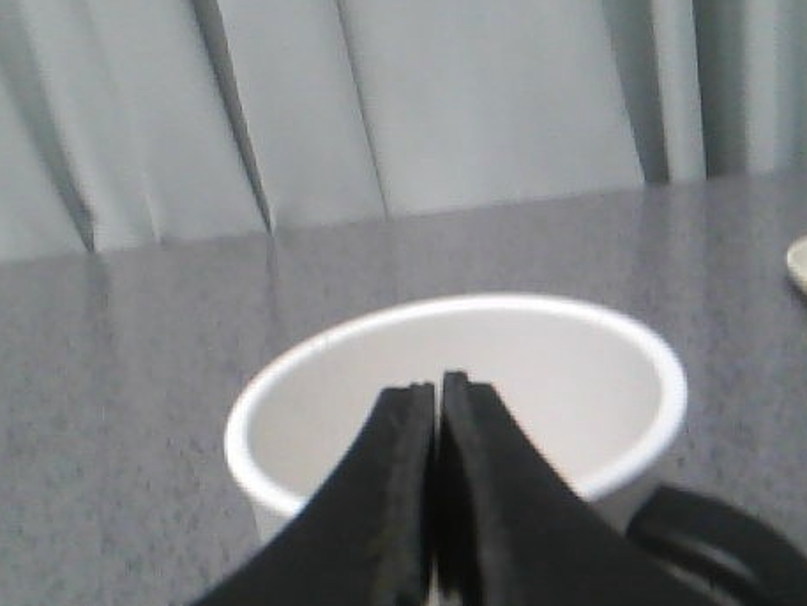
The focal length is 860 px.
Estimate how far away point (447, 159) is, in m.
0.632
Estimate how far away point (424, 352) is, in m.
0.223
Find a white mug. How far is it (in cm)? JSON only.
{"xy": [594, 386], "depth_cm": 20.6}
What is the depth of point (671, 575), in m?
0.069
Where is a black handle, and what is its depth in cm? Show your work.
Location: (700, 534)
Opposite edges: (743, 605), (786, 540)
Size in the image = √((786 − 743)² + (605 − 540)²) = 78 px
Actual size ≈ 1.3 cm
Distance = focal length × actual size / size in the image = 860 × 1.3 / 78 = 14.3 cm
